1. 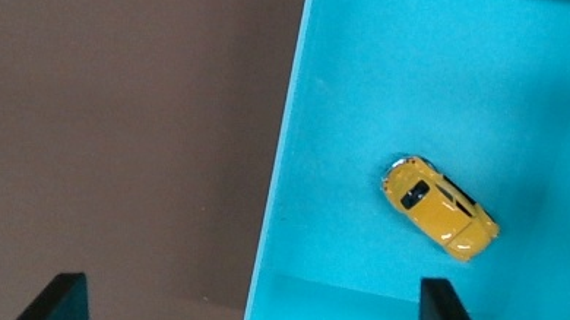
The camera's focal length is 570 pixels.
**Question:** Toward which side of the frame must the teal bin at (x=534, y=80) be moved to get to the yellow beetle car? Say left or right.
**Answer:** left

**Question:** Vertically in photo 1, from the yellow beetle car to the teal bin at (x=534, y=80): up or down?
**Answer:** up

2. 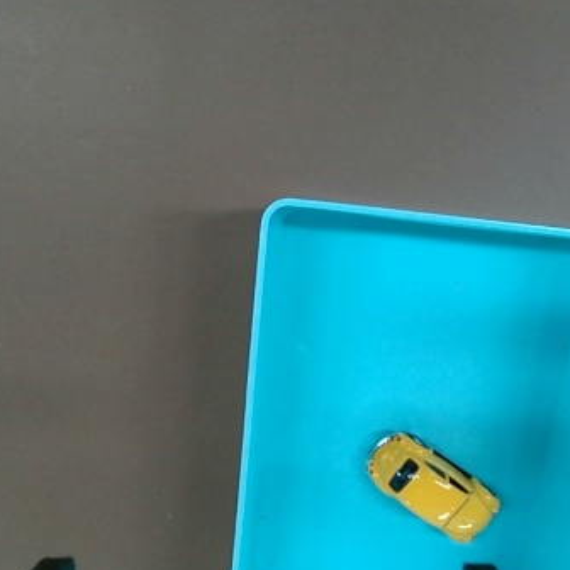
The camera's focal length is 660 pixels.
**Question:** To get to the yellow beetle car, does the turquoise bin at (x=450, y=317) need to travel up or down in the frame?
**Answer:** down

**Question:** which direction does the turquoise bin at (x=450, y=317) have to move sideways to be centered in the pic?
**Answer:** left

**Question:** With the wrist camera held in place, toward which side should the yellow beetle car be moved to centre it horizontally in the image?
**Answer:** left

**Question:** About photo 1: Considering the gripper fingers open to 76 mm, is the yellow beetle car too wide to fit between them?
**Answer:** No.

